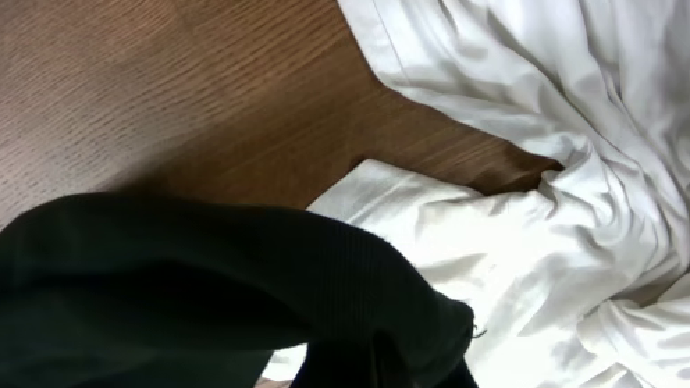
**What depth would a depth sensor at the camera report for the surface at column 603, row 127? Measure in centimetres. A rough figure will do. Return JSON.**
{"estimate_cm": 21}

**How much is the distance from the surface at column 596, row 88 to the surface at column 440, row 164? Measure in centimetres. A rough figure will do. Return JSON.**
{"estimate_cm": 8}

**Compute the norm of the vector from the surface at column 298, row 53 to the surface at column 603, row 127. Measure in centimetres. A rough figure will do. Return JSON.**
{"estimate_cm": 16}

